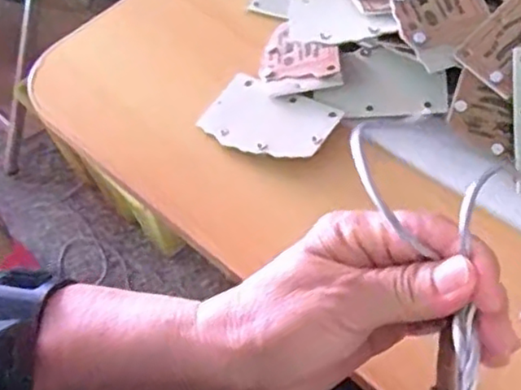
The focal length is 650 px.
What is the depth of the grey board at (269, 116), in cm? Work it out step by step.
Edges: (211, 103), (323, 144)
Real size ≈ 7.8 cm
Apparent size = √((323 − 211)² + (144 − 103)²) = 119 px
Depth = focal length × real size / apparent size = 650 × 7.8 / 119 = 42.6 cm
